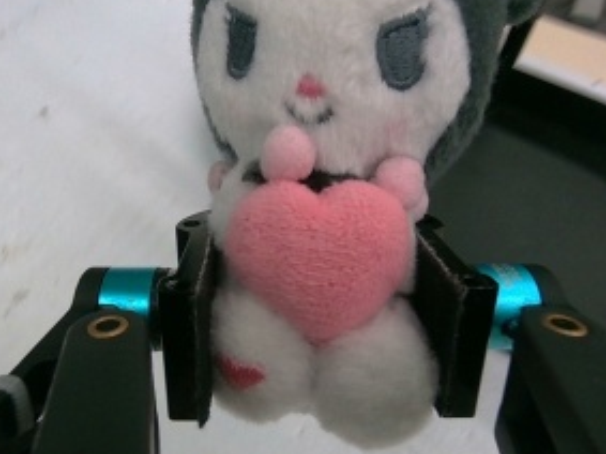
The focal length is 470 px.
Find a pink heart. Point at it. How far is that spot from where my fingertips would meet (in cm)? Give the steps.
Where the fingertips would meet: pixel (293, 255), depth: about 11.2 cm
Pink heart: pixel (317, 245), depth: about 7.5 cm
Ahead = object depth - fingertip depth = 7.5 - 11.2 = -3.7 cm
Right of the fingertips: about 0.1 cm
Down from the fingertips: about -0.4 cm
Distance = sqrt(ahead^2 + right^2 + down^2) = sqrt((-3.7)^2 + 0.1^2 + (-0.4)^2) = 3.7 cm
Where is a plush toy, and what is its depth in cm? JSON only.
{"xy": [345, 56], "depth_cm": 7.7}
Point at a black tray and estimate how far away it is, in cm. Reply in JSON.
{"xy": [572, 193], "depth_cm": 26.7}
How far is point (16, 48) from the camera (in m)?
0.377
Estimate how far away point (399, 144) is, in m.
0.082
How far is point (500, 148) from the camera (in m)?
0.289
